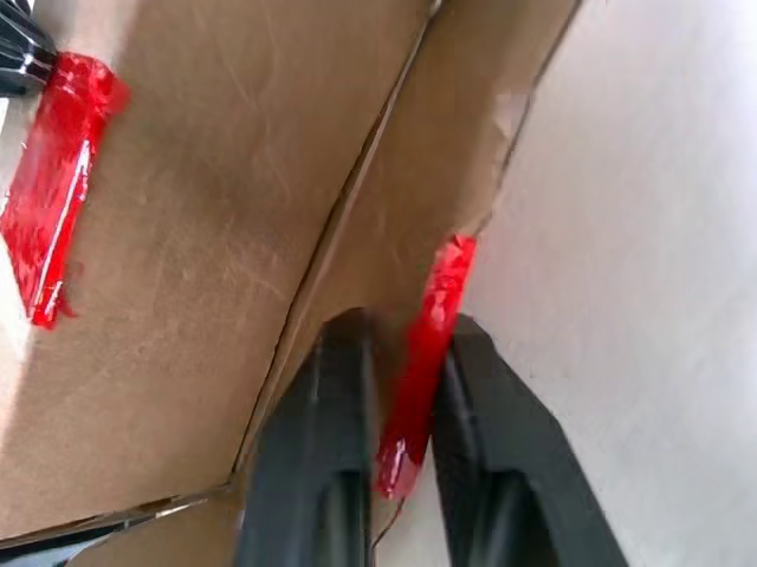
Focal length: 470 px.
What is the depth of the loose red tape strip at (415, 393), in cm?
7.8
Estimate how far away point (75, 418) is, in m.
0.084
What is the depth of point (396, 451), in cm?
7.4
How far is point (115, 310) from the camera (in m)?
0.078
